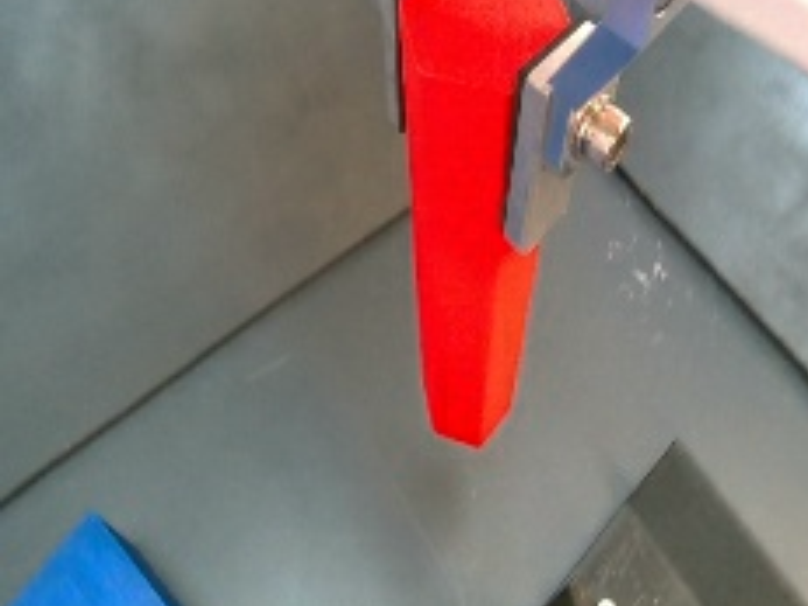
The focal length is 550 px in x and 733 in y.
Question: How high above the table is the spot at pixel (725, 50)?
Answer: 7.5 centimeters

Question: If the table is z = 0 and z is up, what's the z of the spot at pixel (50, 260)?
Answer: 6.5 centimeters

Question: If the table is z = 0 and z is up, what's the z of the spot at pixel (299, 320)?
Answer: 0.0 centimeters

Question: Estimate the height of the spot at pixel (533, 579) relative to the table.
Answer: 0.0 centimeters

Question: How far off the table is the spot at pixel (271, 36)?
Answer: 9.4 centimeters

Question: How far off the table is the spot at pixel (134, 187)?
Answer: 7.2 centimeters

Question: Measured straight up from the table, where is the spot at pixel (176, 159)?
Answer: 7.3 centimeters

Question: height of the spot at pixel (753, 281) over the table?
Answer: 1.7 centimeters

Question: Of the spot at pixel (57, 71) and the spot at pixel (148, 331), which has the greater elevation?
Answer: The spot at pixel (57, 71)

